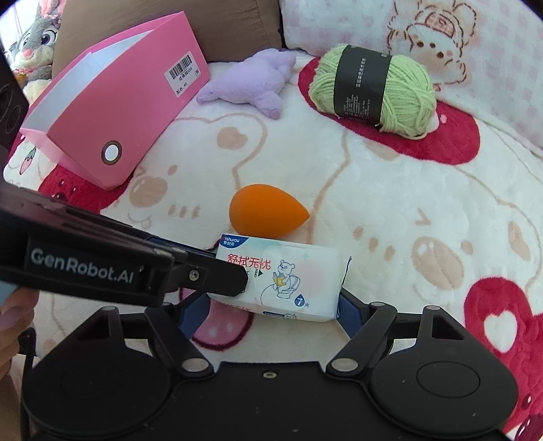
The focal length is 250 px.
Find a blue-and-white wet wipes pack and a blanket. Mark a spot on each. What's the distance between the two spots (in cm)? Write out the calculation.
Blue-and-white wet wipes pack: pixel (295, 281), depth ~ 13.3 cm
Blanket: pixel (438, 219), depth ~ 16.5 cm
Difference in the image plane ~ 12.4 cm
Depth difference = 16.5 - 13.3 = 3.2 cm
Distance = sqrt(difference in the image plane**2 + depth difference**2) = sqrt(12.4**2 + 3.2**2) = 12.8 cm
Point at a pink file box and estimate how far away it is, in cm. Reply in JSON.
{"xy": [98, 117], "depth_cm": 17.9}
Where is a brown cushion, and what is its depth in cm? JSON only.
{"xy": [230, 30], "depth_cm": 25.4}
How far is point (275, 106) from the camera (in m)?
0.227
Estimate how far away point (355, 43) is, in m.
0.217
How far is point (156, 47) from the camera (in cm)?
19.2
